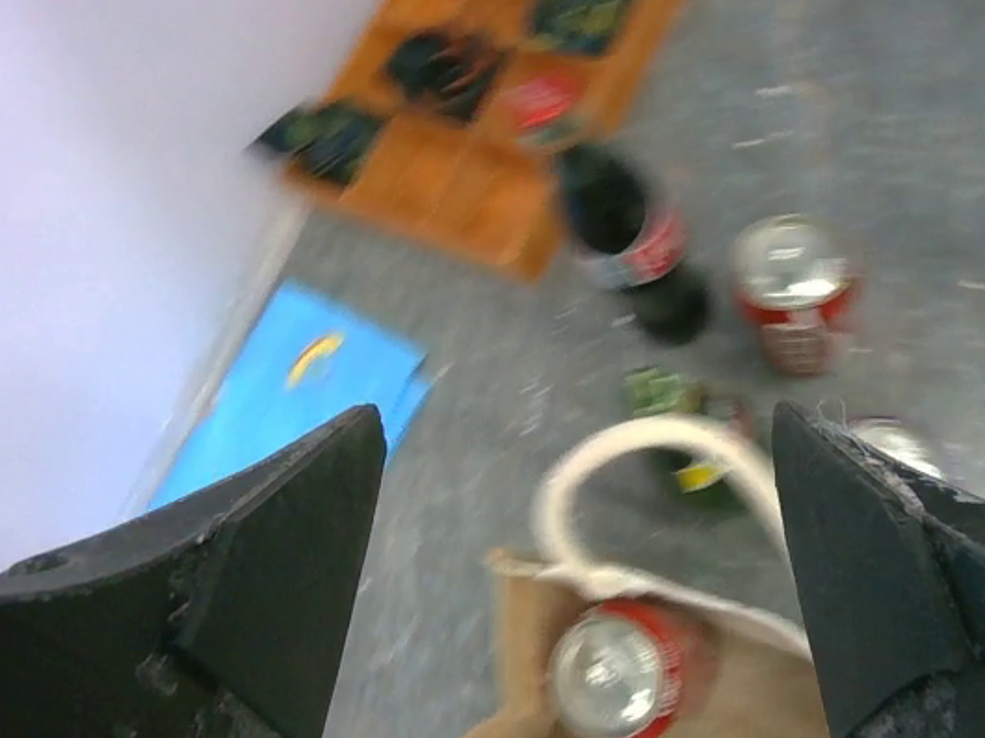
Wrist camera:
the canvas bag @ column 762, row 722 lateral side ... right
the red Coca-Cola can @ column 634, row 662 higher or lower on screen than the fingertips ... lower
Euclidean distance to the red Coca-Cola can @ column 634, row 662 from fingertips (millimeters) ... 232
